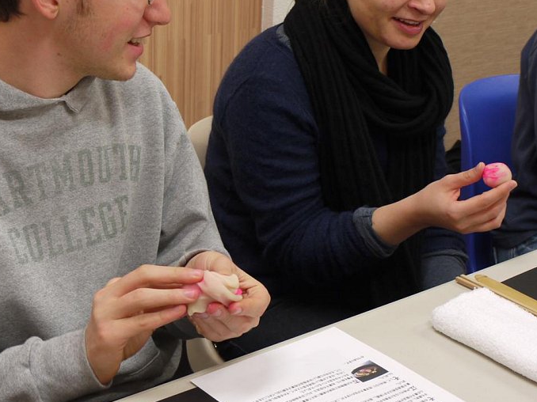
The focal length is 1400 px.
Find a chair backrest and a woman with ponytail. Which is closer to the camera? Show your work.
Chair backrest: pixel (485, 143), depth ≈ 241.5 cm
Woman with ponytail: pixel (348, 126), depth ≈ 215.9 cm
Depths: 215.9 < 241.5
Closer to the camera: woman with ponytail
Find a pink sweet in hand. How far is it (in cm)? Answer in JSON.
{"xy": [215, 291], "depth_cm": 168.8}
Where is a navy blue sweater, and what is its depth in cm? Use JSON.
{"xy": [290, 183], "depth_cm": 212.7}
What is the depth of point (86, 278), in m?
1.87
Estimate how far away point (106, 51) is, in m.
1.83
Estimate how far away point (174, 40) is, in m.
3.02
